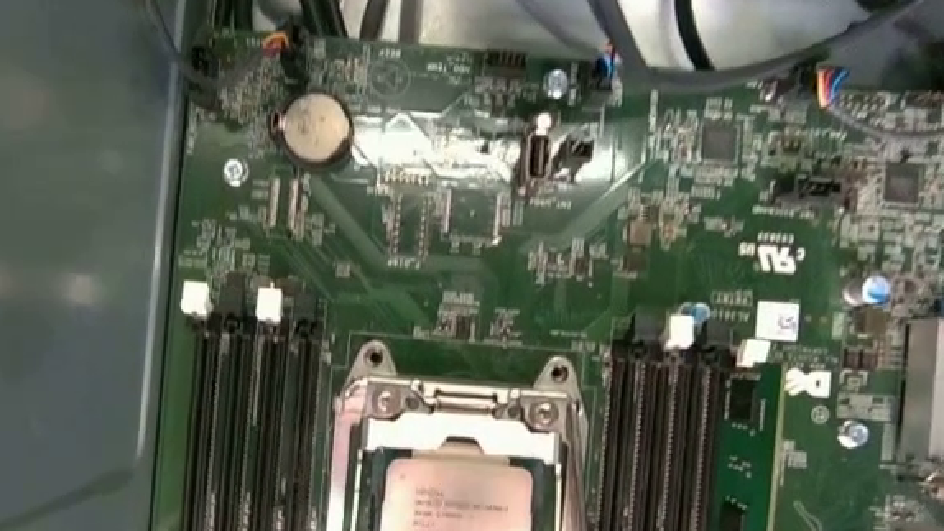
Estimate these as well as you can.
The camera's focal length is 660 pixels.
<question>Please work out how wide the coin battery is.</question>
<answer>roughly 2.2 centimetres</answer>
<question>Tell me the distance between the camera and the motherboard.</question>
<answer>roughly 19.7 centimetres</answer>
<question>Tell me the distance from the viewpoint to the coin battery.</question>
<answer>roughly 19.1 centimetres</answer>
<question>Need depth of the cpu from the camera.</question>
<answer>roughly 18.9 centimetres</answer>
<question>Any idea how far the motherboard near (433,237) is from the cpu near (454,526)?</question>
<answer>roughly 8.6 centimetres</answer>
